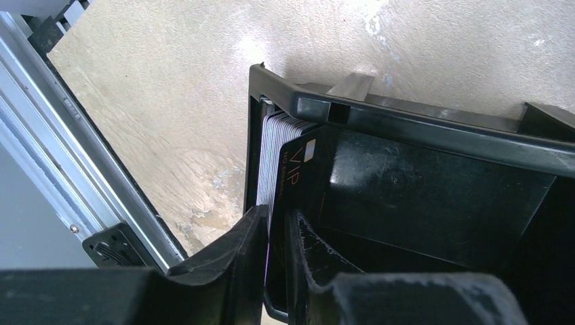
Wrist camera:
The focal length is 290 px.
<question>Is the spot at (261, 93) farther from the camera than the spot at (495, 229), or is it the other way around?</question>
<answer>spot at (495, 229)</answer>
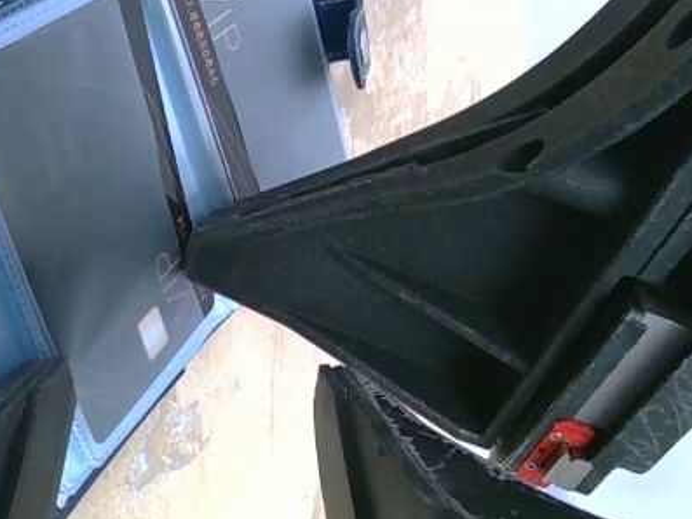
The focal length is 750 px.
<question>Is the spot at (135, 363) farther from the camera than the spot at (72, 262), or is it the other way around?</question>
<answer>spot at (135, 363)</answer>
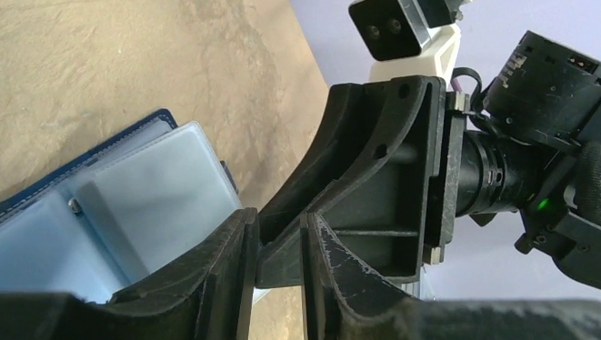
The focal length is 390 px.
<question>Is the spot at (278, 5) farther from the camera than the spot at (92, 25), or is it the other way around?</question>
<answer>spot at (278, 5)</answer>
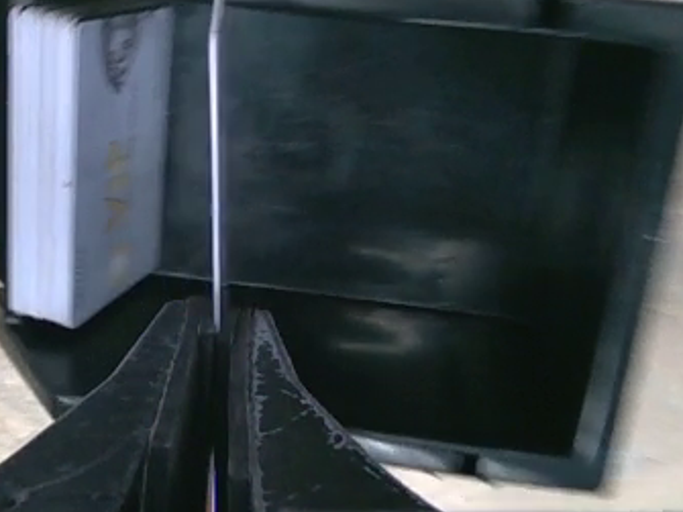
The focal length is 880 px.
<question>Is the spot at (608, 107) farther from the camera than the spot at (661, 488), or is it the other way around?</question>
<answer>spot at (661, 488)</answer>
